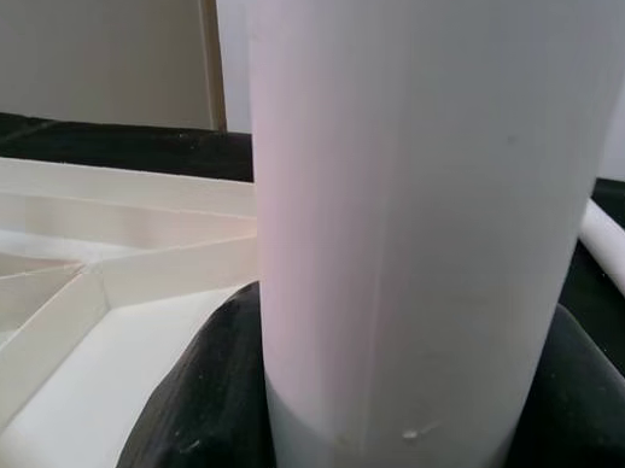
I'm trying to figure out how much farther back pixel (601, 246) is than pixel (490, 401). Any idea in m? No need to be exact. Return JSON.
=> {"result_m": 0.29}
Depth reading at pixel (281, 380) in m? No need to be exact. Return JSON.
=> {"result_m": 0.06}
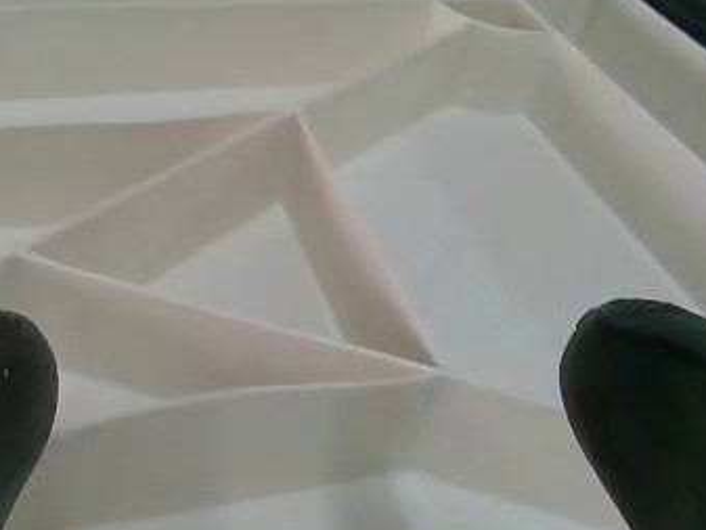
I'm trying to figure out how much farther back pixel (246, 518) is than pixel (587, 332). Any idea in m? No need to be exact. Return JSON.
=> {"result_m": 0.05}
Depth reading at pixel (34, 409) in m? No need to be exact. Return JSON.
=> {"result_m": 0.09}
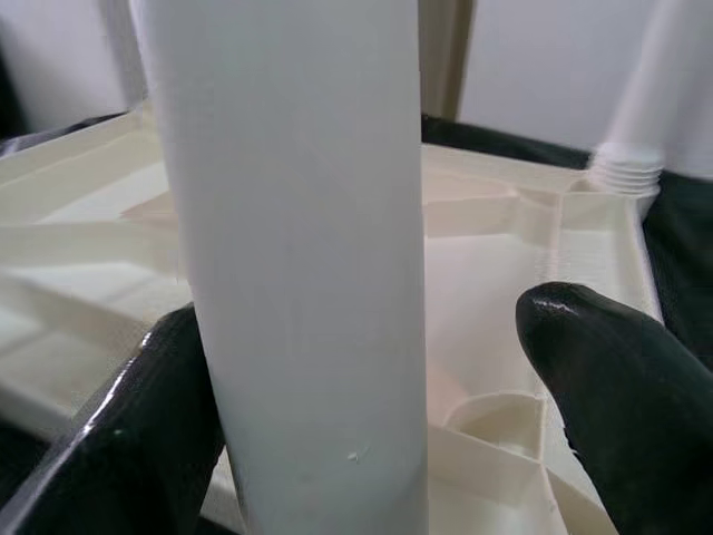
Depth reading at pixel (128, 451) in m? No need to be exact. Return JSON.
=> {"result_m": 0.06}
